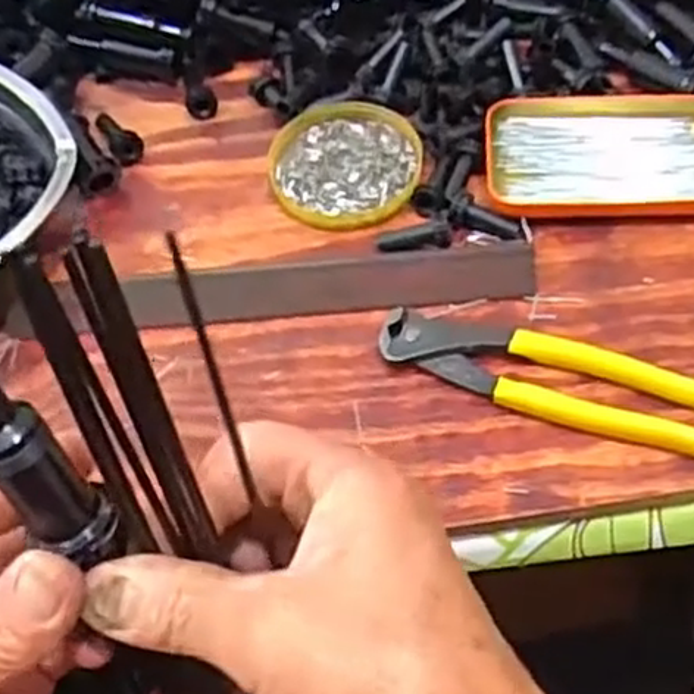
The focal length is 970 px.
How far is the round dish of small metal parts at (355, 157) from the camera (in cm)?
53.9
